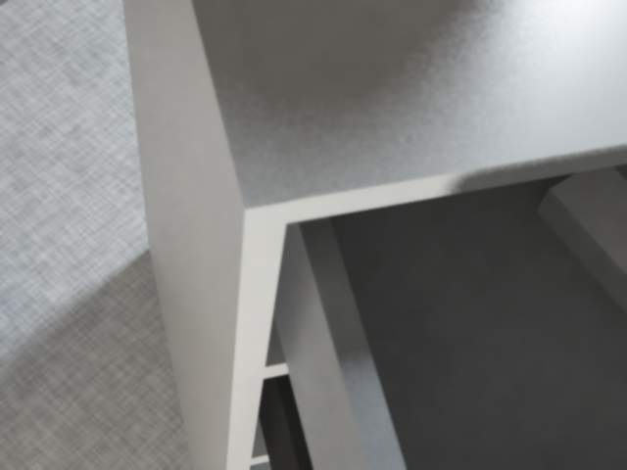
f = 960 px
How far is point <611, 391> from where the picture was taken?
295 mm
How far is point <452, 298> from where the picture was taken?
306 mm
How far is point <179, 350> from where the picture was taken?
569 mm
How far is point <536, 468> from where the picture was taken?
281 mm
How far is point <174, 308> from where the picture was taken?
542 mm
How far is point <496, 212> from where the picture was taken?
323 mm
